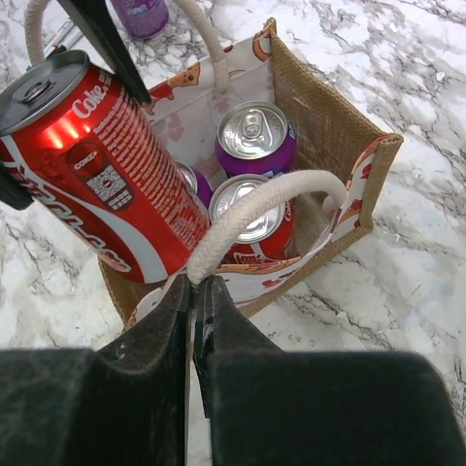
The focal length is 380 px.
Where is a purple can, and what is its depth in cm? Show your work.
Position in the image: (144, 18)
Edges: (120, 19), (168, 19)
Apparent size = 168 - 120 = 48 px
Real size ~ 6.2 cm
Distance from the camera = focal length * real size / apparent size = 380 * 6.2 / 48 = 49.1 cm
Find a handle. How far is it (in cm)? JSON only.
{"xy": [286, 186], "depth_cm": 14.7}
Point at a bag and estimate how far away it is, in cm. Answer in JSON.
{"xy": [256, 68], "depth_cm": 29.7}
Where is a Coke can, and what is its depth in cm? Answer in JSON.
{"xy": [267, 242], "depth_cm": 26.4}
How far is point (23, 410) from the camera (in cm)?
3.1
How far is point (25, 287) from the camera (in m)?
0.418
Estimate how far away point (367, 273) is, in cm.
34.9
